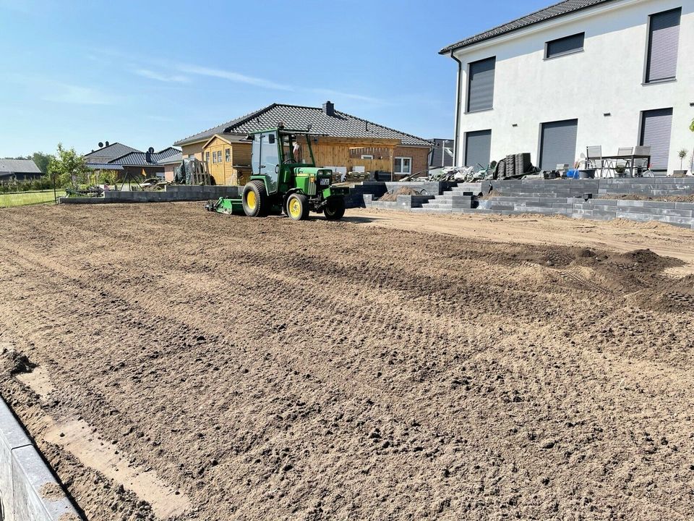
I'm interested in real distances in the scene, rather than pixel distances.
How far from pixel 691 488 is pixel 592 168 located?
49.5ft

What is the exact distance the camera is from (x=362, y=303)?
5387 millimetres

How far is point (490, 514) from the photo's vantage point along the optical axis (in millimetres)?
2326

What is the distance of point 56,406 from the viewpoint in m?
3.56

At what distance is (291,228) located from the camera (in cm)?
1163

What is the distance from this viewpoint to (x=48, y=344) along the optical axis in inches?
182

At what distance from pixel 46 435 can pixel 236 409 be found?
1.20 meters

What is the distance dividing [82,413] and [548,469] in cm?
294

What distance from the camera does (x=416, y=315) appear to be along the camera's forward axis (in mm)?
4969

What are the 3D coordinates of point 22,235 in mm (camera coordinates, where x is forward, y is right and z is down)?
(11164, -7111, -546)

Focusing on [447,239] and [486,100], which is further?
[486,100]

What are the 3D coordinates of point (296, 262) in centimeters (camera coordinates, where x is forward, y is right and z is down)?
(752, -74, 3)

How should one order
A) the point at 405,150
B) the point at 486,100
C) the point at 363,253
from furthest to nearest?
1. the point at 405,150
2. the point at 486,100
3. the point at 363,253

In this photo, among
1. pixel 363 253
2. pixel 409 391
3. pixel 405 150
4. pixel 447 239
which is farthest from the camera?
pixel 405 150

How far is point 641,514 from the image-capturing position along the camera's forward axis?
90.3 inches

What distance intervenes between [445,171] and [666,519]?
2031cm

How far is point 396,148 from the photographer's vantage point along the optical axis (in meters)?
34.2

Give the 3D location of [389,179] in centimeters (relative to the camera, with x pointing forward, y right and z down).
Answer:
(2770, 230, -438)

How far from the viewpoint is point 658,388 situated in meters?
3.42

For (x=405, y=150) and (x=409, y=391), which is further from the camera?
(x=405, y=150)

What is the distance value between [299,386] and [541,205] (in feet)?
39.9

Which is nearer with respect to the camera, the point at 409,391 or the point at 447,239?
the point at 409,391

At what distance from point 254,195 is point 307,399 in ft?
38.7
